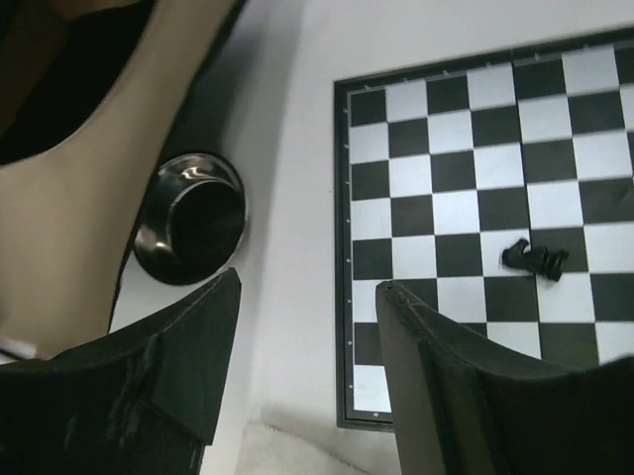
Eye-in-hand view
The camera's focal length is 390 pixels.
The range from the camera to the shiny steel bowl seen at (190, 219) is 41.9cm.
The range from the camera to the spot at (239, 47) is 44.4cm.
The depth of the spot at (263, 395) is 36.4cm.
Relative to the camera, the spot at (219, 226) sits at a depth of 40.7cm.
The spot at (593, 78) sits 30.3cm from the camera.
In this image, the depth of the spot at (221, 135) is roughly 43.1cm.
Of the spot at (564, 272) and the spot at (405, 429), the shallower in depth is the spot at (405, 429).
